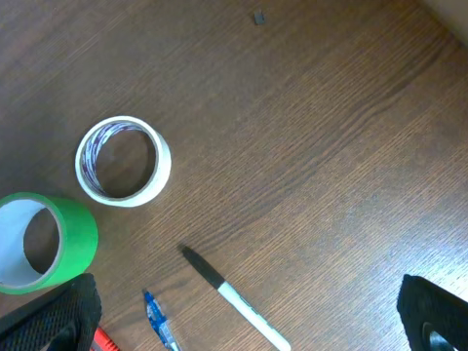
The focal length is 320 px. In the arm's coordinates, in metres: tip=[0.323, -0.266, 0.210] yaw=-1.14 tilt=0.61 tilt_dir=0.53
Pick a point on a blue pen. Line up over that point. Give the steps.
Blue pen: pixel (158, 320)
Going straight down, the gripper lands at: (267, 249)
Offset right in the image ~ -0.103 m
Offset up in the image ~ -0.067 m
Image right, in the arm's axes = (cos(yaw), sin(yaw)) = (cos(-1.14), sin(-1.14)) = (0.418, -0.909)
Image up, in the arm's axes = (-sin(yaw), cos(yaw)) = (0.909, 0.418)
Move = offset right * image right + offset up * image up = -0.103 * (0.418, -0.909) + (-0.067) * (0.909, 0.418) = (-0.104, 0.066) m
Goal = tip + move = (0.323, -0.266) + (-0.104, 0.066) = (0.219, -0.200) m
Distance to move = sqrt((-0.104)**2 + 0.066**2) = 0.123 m
Lined up before the move (within 0.02 m)? 0.123 >= 0.02, so no
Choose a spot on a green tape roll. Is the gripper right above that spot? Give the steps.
Green tape roll: pixel (6, 271)
Going straight down, the gripper lands at: (267, 249)
Offset right in the image ~ -0.242 m
Offset up in the image ~ -0.022 m
Image right, in the arm's axes = (cos(yaw), sin(yaw)) = (cos(-1.14), sin(-1.14)) = (0.418, -0.909)
Image up, in the arm's axes = (-sin(yaw), cos(yaw)) = (0.909, 0.418)
Move = offset right * image right + offset up * image up = -0.242 * (0.418, -0.909) + (-0.022) * (0.909, 0.418) = (-0.121, 0.211) m
Goal = tip + move = (0.323, -0.266) + (-0.121, 0.211) = (0.202, -0.055) m
Distance to move = sqrt((-0.121)**2 + 0.211**2) = 0.243 m
Lined up (within 0.02 m)? 0.243 >= 0.02, so no
